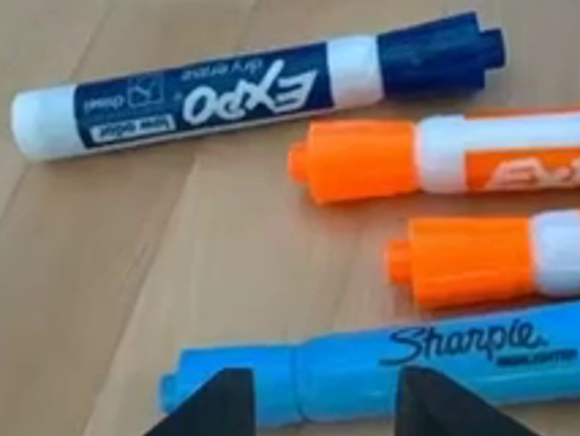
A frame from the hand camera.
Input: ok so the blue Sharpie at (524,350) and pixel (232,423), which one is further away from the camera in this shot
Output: blue Sharpie at (524,350)
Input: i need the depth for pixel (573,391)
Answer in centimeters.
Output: 16.3
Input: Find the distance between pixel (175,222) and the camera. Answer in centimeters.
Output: 21.3
